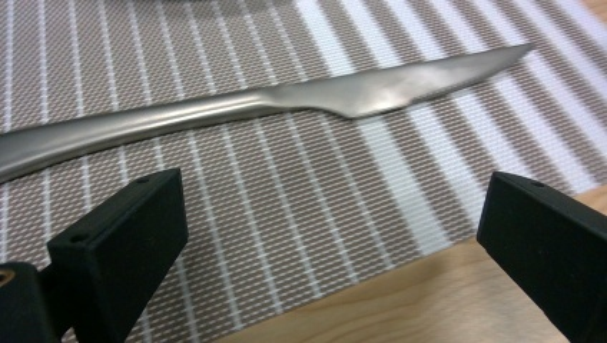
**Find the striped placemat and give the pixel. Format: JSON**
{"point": [287, 199]}

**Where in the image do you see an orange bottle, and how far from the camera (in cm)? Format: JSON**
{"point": null, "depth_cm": null}

